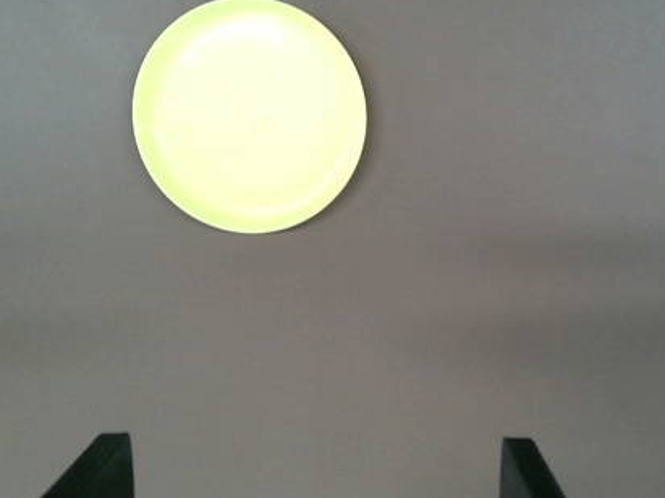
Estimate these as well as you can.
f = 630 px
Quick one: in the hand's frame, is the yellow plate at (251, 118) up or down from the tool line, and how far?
Up by 106 mm.
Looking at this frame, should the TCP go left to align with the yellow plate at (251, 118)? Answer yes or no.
Yes.
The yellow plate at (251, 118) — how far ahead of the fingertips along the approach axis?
359 mm.
